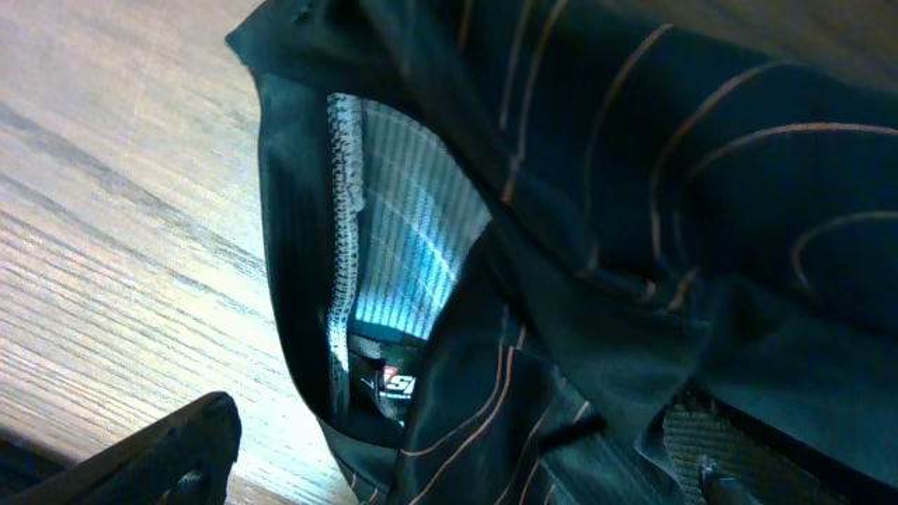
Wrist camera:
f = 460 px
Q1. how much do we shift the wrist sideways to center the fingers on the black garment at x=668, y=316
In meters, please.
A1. Right 0.048 meters

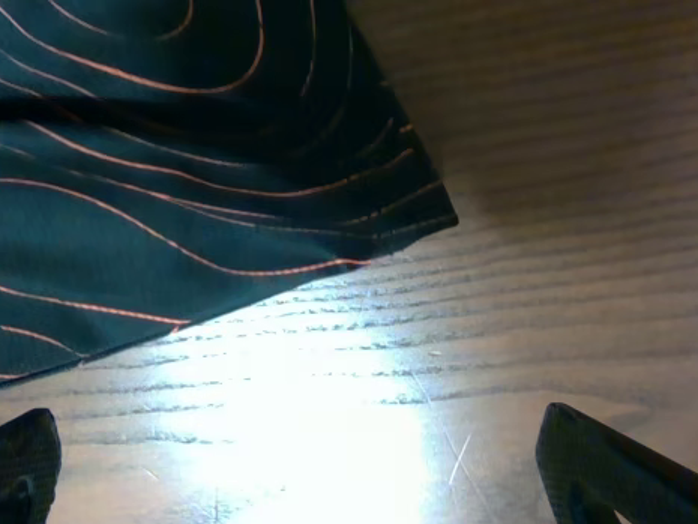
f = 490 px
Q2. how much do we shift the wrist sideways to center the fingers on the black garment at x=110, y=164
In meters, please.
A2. Left 0.052 meters

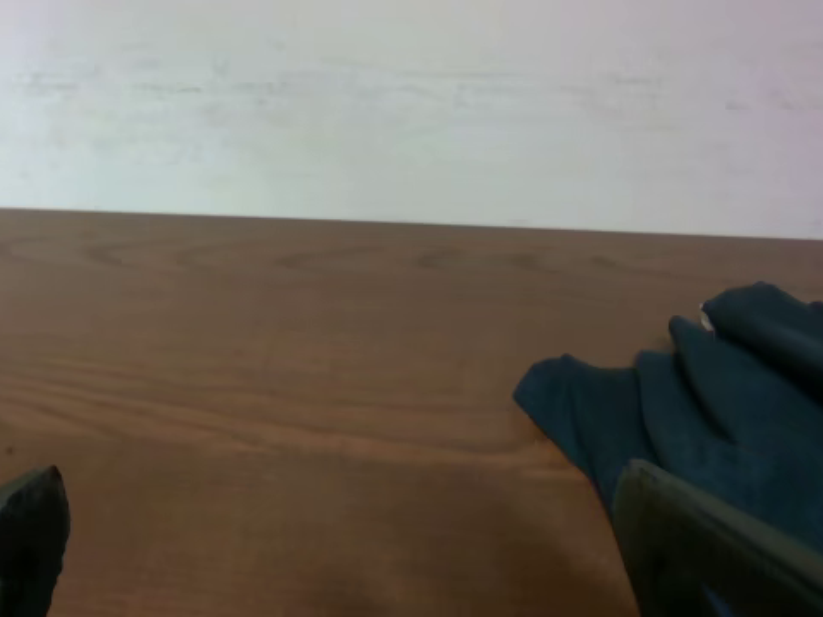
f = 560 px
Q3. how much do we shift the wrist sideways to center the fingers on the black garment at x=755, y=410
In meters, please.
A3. Right 0.229 meters

